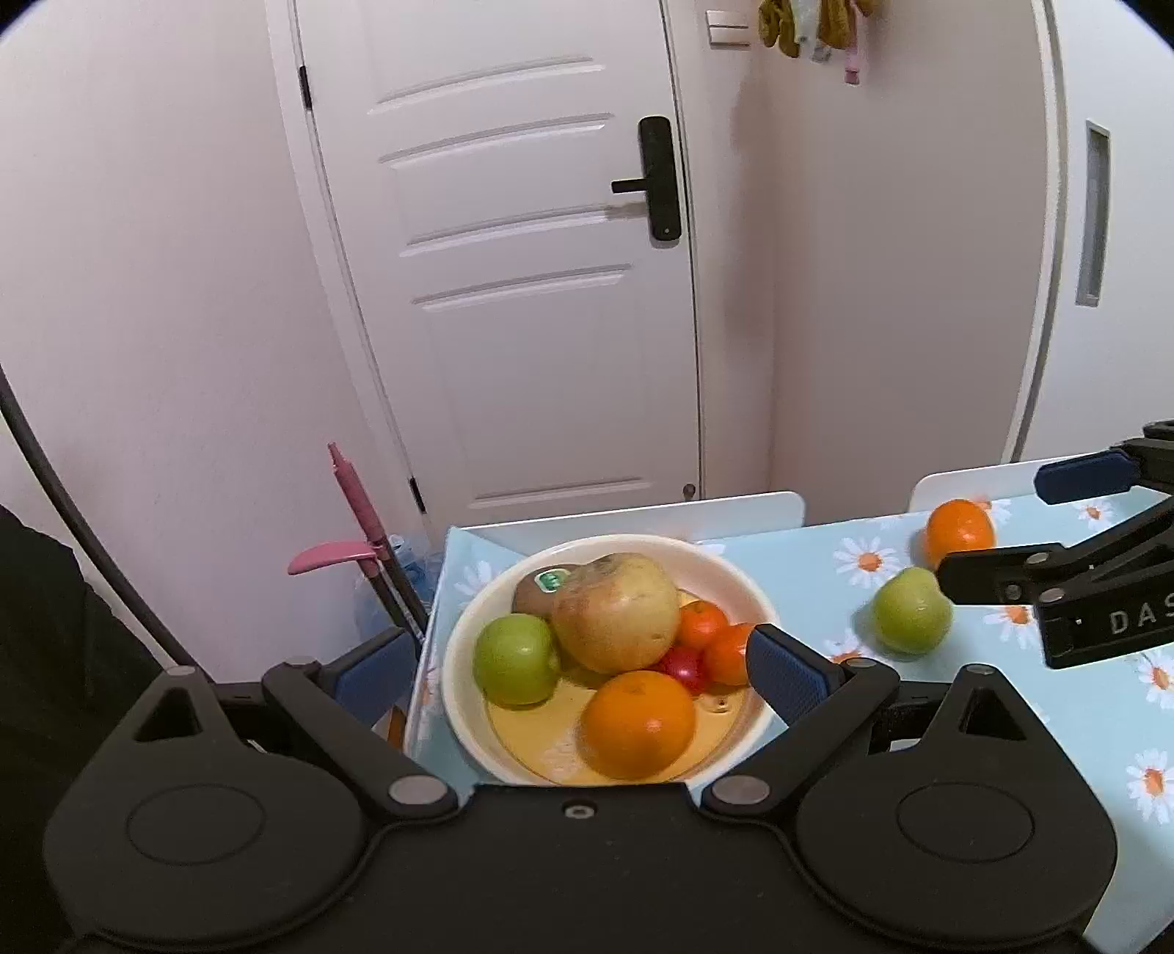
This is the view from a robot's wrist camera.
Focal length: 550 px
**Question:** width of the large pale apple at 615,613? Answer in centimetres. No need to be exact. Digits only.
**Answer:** 7

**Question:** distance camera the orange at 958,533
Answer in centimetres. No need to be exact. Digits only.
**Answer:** 33

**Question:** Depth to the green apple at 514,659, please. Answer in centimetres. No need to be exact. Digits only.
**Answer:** 29

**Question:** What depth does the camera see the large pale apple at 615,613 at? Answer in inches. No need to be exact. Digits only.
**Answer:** 11

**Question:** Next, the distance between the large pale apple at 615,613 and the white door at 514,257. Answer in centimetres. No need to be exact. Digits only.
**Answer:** 102

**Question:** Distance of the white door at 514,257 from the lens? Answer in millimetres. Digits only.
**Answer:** 1091

